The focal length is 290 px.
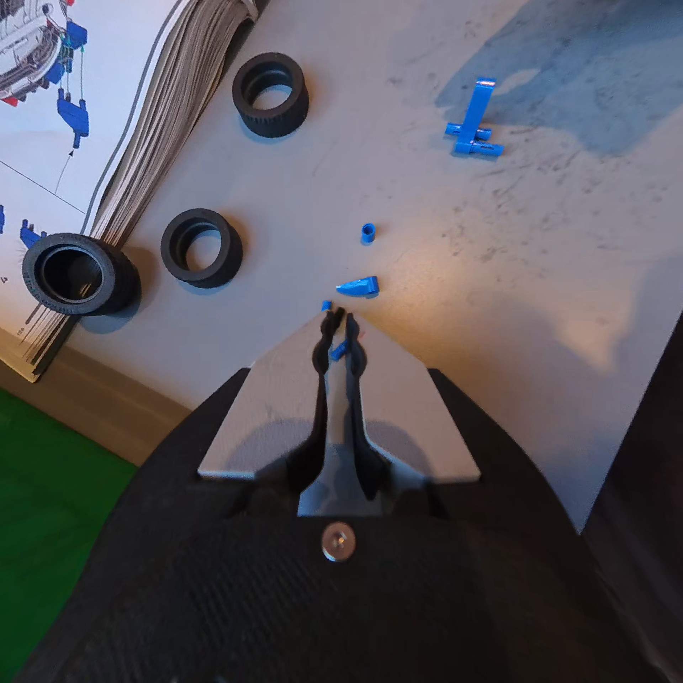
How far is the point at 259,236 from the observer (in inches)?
6.67

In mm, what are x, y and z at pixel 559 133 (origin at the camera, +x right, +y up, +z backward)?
(118, 113, -155)

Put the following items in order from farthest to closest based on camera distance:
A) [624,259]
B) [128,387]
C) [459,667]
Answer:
[128,387] → [624,259] → [459,667]

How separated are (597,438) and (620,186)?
5.09 inches

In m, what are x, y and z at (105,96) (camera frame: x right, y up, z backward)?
(-0.129, 0.134, -0.156)

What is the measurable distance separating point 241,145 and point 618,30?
219 millimetres

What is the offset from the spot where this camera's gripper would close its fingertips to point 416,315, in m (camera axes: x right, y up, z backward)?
(0.040, -0.001, -0.002)

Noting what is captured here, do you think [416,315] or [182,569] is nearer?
[182,569]

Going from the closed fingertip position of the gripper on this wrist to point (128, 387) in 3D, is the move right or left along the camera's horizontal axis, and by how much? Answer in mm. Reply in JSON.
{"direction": "left", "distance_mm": 125}

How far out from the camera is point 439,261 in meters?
0.16

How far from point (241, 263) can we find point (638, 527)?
245 millimetres

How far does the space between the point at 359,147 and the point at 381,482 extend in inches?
6.97

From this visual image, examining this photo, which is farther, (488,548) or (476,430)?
(476,430)

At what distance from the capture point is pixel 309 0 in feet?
0.59

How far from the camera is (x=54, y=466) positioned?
129mm

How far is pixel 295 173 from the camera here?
6.72 inches

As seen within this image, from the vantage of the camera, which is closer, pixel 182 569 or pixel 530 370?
pixel 182 569

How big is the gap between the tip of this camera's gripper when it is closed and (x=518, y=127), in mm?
142

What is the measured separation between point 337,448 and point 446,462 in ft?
0.31

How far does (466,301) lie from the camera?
15.2 centimetres

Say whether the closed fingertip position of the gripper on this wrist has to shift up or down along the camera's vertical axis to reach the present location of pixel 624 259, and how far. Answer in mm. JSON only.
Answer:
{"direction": "up", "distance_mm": 26}

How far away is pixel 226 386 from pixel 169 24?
194mm

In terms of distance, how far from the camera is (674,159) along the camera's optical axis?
147mm

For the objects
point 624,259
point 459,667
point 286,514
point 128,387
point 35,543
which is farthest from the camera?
point 128,387

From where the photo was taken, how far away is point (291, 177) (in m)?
0.17

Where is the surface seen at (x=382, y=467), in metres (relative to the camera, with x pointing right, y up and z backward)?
(0.010, -0.030, -0.069)

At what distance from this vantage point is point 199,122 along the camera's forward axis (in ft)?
0.59
